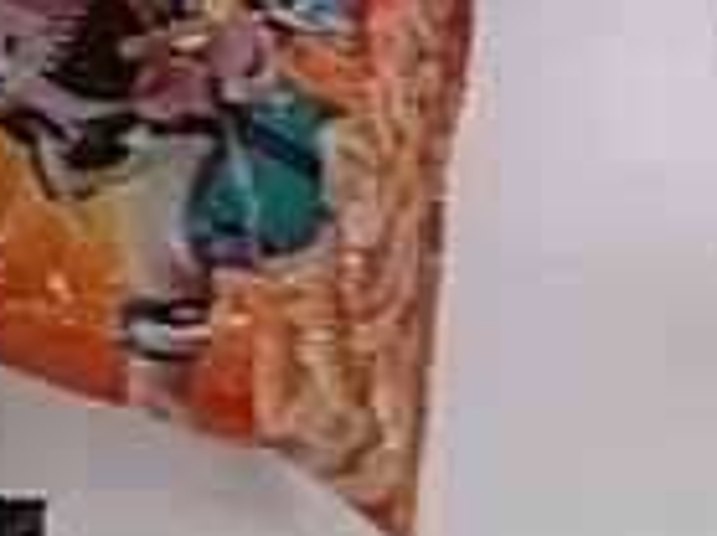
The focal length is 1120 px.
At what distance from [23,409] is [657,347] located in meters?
0.264

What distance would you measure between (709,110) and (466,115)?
0.181m

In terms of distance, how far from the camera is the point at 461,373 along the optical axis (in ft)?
1.212

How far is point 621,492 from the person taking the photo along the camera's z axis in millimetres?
405

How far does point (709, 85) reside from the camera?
0.540m

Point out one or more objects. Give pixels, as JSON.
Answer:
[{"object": "bag", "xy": [64, 126]}]

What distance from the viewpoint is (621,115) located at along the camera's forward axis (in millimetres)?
480

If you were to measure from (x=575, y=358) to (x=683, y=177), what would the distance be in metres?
0.132

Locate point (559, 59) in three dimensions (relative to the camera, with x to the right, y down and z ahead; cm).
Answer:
(8.5, -8.8, 46.0)

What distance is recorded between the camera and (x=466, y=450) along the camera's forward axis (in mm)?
361

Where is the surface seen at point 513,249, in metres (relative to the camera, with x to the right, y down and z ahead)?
(0.057, -0.007, 0.405)

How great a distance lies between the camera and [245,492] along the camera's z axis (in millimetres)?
303

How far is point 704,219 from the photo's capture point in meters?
0.500

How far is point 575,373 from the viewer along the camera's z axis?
1.335ft
